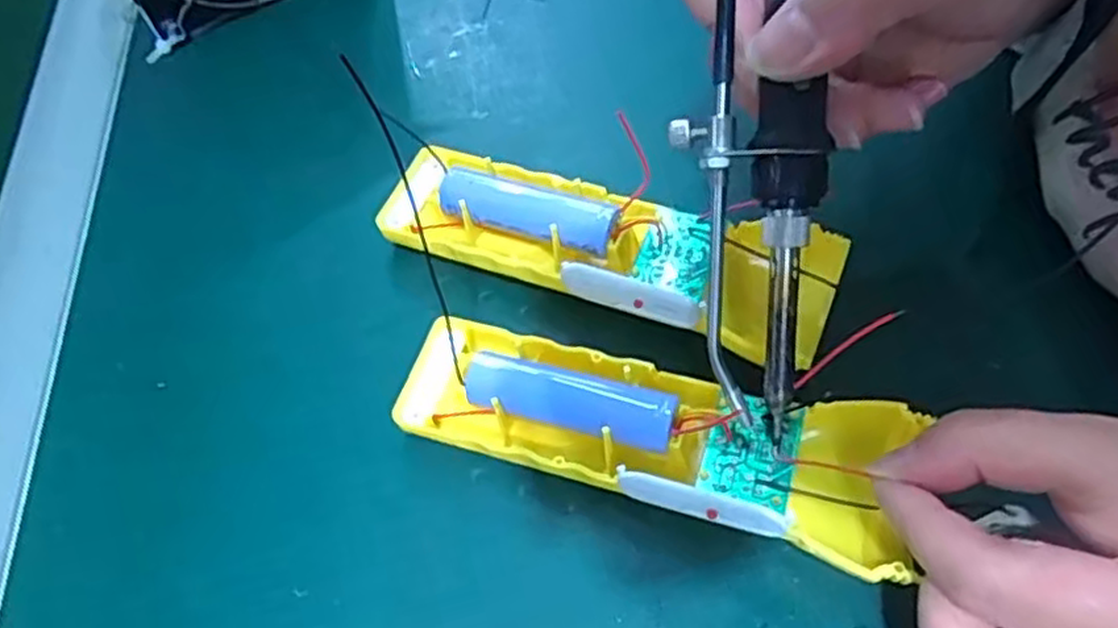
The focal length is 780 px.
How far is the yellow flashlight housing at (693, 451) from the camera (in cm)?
24.2
